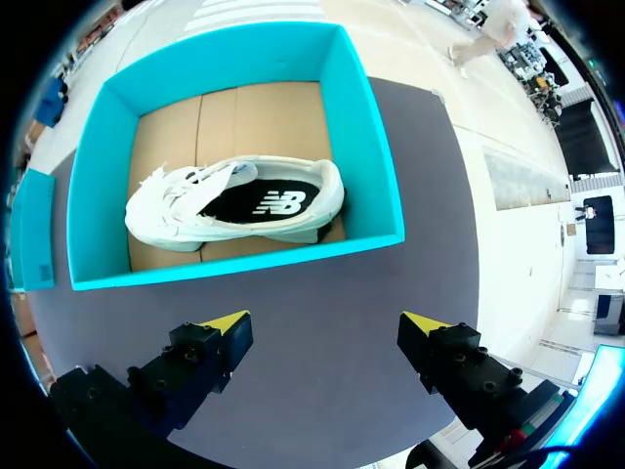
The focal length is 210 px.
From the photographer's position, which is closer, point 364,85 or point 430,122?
point 364,85

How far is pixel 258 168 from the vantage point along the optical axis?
0.20 metres

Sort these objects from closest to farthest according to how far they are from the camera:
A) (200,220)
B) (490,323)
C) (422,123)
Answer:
(200,220), (422,123), (490,323)

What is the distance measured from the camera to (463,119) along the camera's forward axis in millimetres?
1373

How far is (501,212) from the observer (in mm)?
1438

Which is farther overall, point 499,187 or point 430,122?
point 499,187

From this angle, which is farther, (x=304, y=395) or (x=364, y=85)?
(x=304, y=395)

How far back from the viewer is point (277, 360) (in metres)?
0.27

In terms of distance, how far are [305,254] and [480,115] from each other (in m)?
2.58

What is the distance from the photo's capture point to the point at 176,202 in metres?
0.15

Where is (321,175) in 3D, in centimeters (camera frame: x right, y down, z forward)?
(-0.4, -5.8, 17.7)

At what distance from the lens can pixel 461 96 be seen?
1406 mm

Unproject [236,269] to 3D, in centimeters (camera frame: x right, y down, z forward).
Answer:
(-6.3, 2.0, 13.5)

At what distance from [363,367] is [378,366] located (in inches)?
1.15

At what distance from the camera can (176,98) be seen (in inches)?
8.68

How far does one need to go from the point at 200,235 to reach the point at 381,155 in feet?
0.58

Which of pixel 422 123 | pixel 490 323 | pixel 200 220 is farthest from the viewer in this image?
pixel 490 323

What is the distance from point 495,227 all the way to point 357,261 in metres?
1.86

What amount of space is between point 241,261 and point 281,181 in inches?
4.95

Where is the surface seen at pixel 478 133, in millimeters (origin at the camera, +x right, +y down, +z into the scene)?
(1511, -1064, 1419)

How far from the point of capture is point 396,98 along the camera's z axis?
0.33 meters

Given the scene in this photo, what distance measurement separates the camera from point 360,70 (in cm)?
16.3

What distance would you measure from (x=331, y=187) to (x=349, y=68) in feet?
0.53
